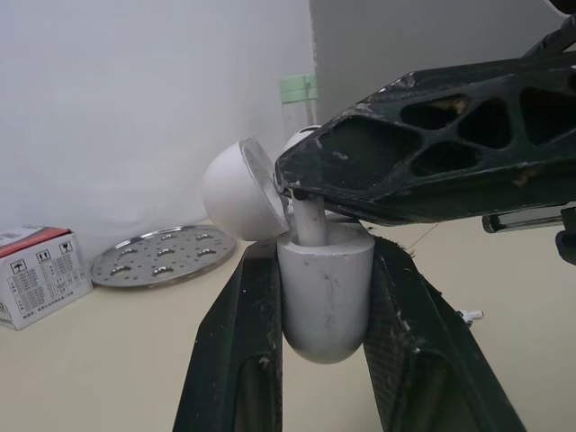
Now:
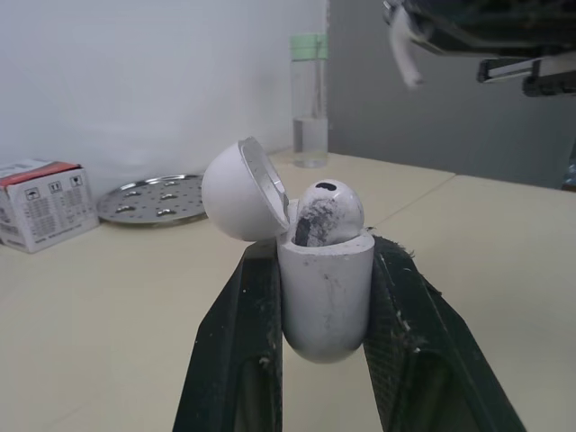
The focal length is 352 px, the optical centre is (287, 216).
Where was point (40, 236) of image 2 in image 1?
[29, 310]
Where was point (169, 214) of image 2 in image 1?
[166, 272]
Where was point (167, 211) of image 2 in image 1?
[164, 268]
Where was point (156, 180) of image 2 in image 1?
[152, 234]
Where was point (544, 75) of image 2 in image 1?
moved
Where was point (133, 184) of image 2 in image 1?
[128, 242]
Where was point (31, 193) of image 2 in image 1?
[17, 266]
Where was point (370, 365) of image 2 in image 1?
on the gripper
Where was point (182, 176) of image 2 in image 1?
[179, 228]
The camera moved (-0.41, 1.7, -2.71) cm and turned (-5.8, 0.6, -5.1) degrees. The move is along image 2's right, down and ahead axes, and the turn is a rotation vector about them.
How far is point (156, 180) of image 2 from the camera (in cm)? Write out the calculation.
Same point in image 1: (152, 234)
Lens distortion: small
Corrected for the turn = (152, 234) rotated by (5.8, -0.6, 5.1) degrees = (148, 186)
Disparity in x = 148 - 156 = -8 px, too small to triangulate
Depth ~ 67.2 cm
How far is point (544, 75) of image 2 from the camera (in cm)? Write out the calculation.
Same point in image 1: it moved, so can't triangulate
Depth ~ 13.4 cm
